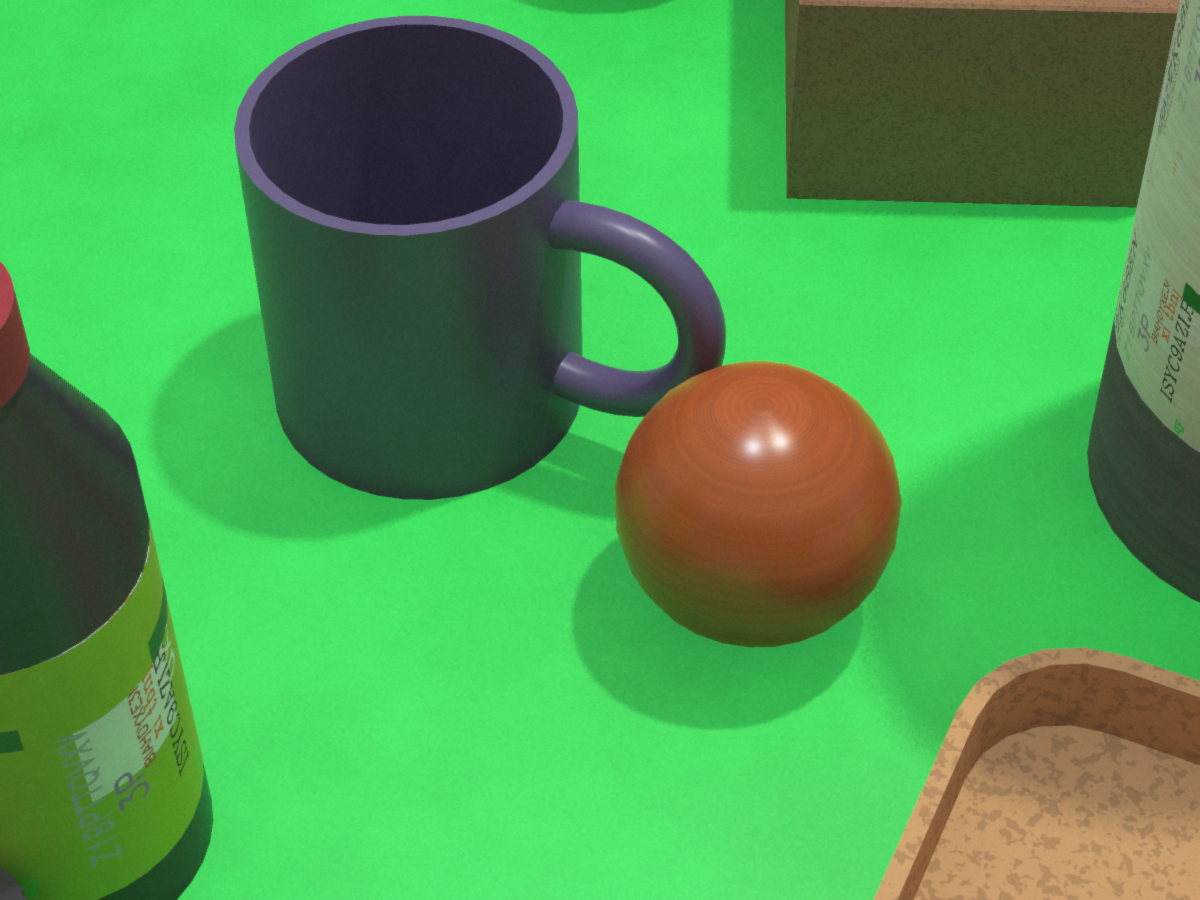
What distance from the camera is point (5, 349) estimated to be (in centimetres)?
35.1

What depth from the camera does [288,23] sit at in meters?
0.625

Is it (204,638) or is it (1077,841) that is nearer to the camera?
(1077,841)

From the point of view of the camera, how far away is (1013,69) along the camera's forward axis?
54.3cm

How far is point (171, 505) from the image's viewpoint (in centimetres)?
51.0

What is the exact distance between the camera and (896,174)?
22.36 inches

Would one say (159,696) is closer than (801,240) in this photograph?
Yes

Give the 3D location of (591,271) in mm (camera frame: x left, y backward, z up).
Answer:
(2, -559, 42)

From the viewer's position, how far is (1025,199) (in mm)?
572

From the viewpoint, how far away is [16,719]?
0.384 meters

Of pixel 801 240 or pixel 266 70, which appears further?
pixel 801 240

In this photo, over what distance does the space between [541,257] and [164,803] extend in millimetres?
132

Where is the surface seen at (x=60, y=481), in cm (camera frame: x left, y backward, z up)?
(8.4, -36.7, -0.5)

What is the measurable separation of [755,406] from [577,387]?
0.064 metres

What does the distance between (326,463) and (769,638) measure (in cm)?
11.1

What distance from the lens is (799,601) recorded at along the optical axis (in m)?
0.450

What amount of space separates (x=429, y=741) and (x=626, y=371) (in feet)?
0.299

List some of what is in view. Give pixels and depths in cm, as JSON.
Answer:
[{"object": "mug", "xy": [448, 303], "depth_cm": 46.9}]
